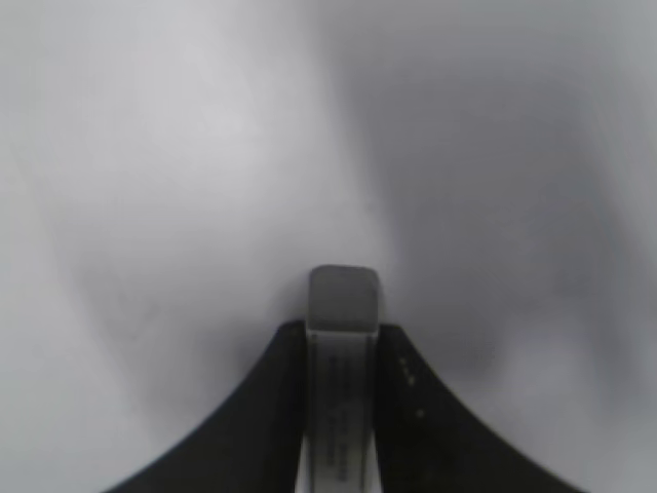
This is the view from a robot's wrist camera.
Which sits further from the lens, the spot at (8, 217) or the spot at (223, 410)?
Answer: The spot at (8, 217).
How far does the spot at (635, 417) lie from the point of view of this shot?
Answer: 12.5cm.
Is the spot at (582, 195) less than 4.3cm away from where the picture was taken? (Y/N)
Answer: N.
